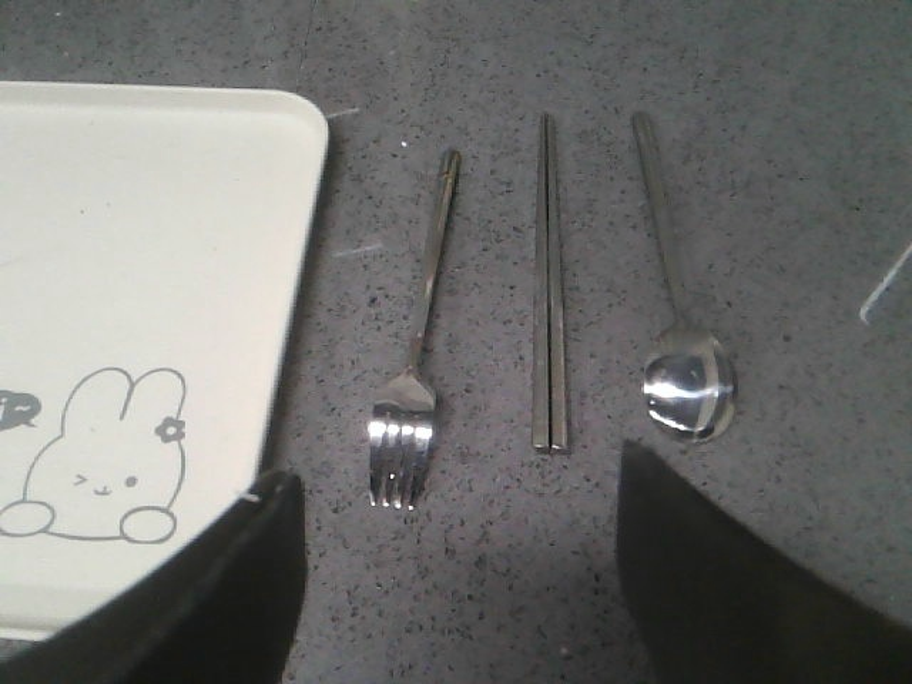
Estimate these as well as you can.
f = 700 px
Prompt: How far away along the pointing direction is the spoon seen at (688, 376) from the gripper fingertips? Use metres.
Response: 0.166 m.

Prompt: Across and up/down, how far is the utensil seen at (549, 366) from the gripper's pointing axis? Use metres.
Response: 0.037 m right, then 0.048 m down.

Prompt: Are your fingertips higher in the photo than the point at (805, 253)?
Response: No.

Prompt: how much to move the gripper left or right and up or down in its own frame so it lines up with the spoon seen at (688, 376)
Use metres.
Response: 0.093 m right, then 0.050 m down.

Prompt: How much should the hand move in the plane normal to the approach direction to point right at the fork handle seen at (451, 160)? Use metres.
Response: 0.005 m left, then 0.024 m up.

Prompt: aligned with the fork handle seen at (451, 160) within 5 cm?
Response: Yes.

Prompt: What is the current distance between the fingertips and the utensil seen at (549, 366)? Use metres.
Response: 0.180 m.

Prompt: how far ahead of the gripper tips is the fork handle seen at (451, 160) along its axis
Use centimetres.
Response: 26.6 cm.

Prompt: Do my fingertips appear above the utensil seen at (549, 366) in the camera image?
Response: No.

